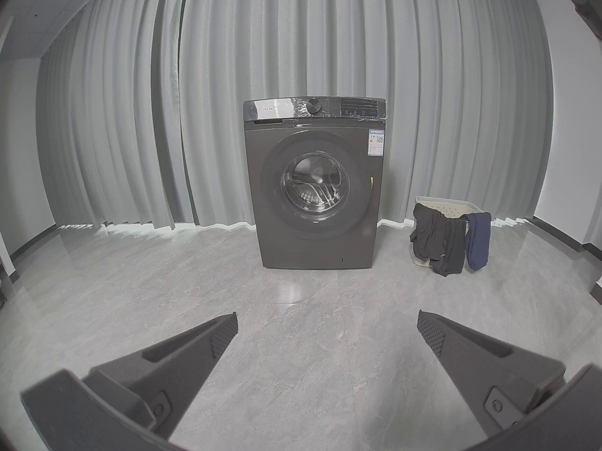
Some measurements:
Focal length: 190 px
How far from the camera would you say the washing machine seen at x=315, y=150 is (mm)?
I'd estimate 766 mm.
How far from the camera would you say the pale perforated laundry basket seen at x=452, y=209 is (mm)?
I'd estimate 1063 mm.
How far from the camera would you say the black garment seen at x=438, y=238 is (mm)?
I'd estimate 864 mm.
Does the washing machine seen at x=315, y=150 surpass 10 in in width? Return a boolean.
True
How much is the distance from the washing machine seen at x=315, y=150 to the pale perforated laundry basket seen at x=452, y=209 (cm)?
The distance is about 92.6 cm.
